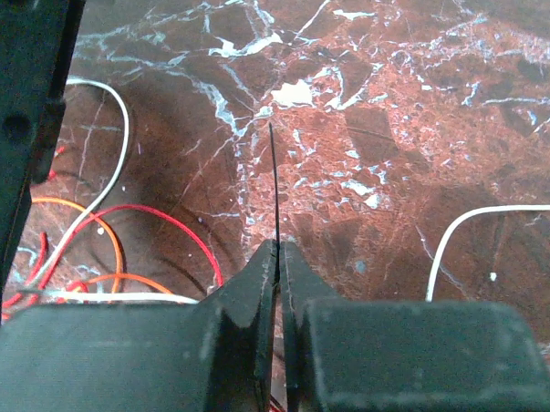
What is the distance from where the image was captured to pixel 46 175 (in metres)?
0.151

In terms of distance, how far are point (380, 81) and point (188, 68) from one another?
0.352 feet

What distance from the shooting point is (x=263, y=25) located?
20.3 cm

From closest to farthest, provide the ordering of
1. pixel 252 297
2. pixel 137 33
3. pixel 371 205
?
pixel 252 297, pixel 371 205, pixel 137 33

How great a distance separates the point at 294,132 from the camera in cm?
17.9

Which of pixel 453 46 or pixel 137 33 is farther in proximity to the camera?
pixel 137 33

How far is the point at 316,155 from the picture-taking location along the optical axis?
0.568 feet

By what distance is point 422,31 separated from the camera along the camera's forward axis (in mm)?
181

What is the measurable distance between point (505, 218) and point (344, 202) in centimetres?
6.8

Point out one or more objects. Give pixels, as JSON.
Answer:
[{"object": "zip tie", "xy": [275, 183]}]

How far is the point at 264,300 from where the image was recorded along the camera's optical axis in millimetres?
86

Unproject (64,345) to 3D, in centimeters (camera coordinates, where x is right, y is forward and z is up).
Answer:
(-1.9, 3.2, -1.2)

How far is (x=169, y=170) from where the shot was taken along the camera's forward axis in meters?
0.187

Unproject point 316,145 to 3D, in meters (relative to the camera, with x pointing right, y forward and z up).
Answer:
(0.020, 0.175, 0.030)

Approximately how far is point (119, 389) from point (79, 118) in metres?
0.218

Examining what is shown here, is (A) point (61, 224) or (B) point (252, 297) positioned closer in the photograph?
(B) point (252, 297)

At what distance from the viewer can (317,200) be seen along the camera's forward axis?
16.7 cm

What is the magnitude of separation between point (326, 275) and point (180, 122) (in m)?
0.113
